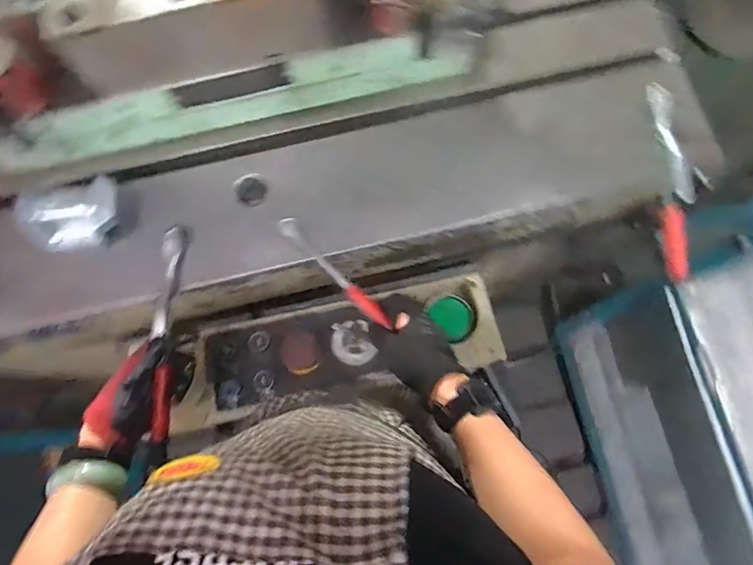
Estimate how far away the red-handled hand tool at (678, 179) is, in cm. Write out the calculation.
Edges: (663, 87), (682, 282)
Real size across the line of sight ≈ 25.1 cm
Size in the image = √((682 - 663)² + (282 - 87)²) = 196 px
Focal length ≈ 450 px
Distance from the camera = focal length · real size / size in the image = 450 · 25.1 / 196 = 57.6 cm
